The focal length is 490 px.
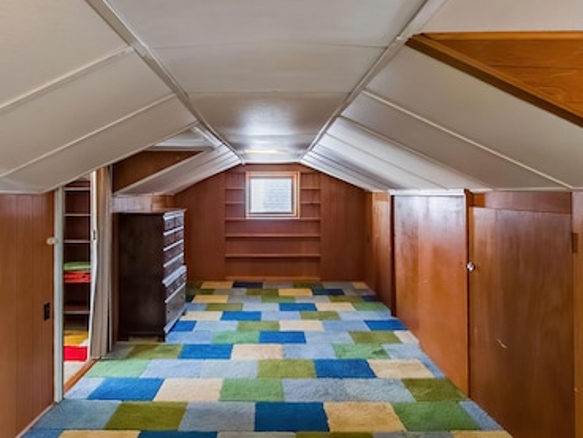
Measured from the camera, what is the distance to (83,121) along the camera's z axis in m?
2.10

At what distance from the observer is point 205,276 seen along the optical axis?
8085mm

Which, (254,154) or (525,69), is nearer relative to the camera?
(525,69)

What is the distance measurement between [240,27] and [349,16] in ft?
1.05

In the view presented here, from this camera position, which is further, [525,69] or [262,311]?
[262,311]

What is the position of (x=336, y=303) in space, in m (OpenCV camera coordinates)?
(0.59, 1.12, 6.67)

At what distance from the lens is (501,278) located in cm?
315

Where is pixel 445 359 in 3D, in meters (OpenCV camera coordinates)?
(1.24, 1.12, 4.12)

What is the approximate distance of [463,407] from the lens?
11.5ft

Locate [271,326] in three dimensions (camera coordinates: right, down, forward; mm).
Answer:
(-233, 1183, 5558)

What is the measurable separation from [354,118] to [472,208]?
4.13 feet

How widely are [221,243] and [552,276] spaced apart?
601 cm

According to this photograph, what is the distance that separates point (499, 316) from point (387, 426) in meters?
0.99

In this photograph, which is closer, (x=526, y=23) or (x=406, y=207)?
(x=526, y=23)

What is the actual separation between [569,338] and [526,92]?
1.50 meters

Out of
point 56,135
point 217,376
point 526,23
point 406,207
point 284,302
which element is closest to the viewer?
point 526,23

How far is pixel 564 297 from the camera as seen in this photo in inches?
99.4

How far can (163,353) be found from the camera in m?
4.57

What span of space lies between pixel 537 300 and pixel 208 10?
2369mm

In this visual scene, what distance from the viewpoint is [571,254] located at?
245 cm

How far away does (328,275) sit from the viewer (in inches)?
322

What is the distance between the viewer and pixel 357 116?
2.78 m

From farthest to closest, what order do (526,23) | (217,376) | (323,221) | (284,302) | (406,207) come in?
(323,221) → (284,302) → (406,207) → (217,376) → (526,23)
